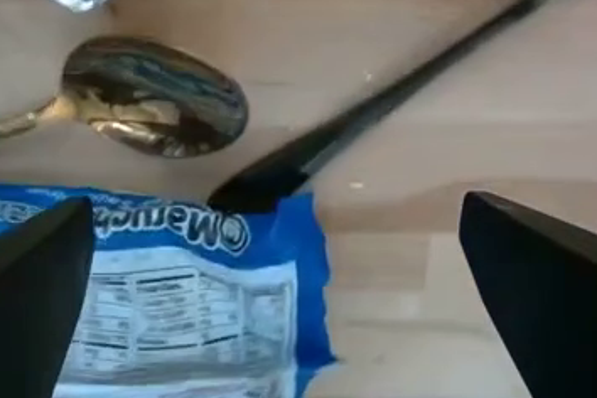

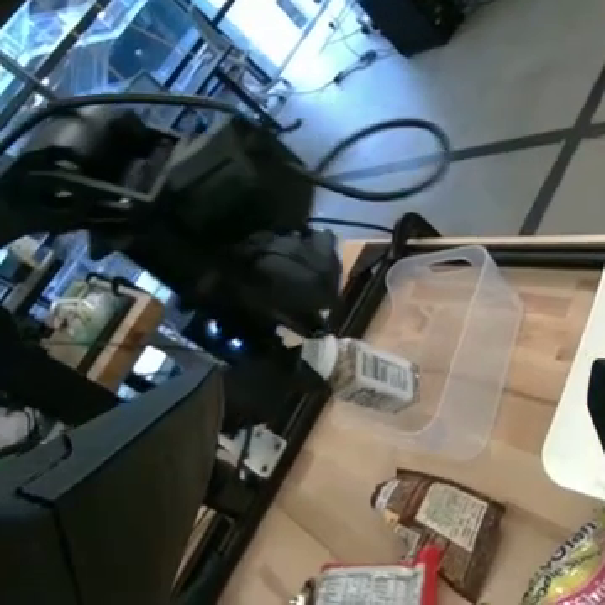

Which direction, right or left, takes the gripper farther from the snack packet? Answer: Left
